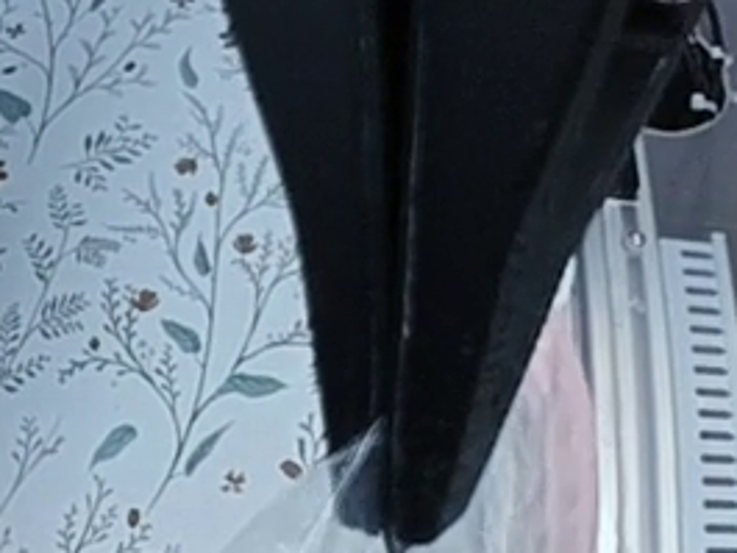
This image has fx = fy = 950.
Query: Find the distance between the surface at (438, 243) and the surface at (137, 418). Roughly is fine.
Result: roughly 35 centimeters
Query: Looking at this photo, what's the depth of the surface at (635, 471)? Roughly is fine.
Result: roughly 41 centimeters
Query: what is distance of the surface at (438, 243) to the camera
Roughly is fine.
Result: roughly 8 centimeters
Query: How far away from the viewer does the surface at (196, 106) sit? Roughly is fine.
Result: roughly 50 centimeters
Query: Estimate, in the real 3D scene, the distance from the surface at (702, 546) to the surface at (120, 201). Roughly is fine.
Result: roughly 32 centimeters
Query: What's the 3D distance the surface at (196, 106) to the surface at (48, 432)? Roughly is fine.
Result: roughly 20 centimeters
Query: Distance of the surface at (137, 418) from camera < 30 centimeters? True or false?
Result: false
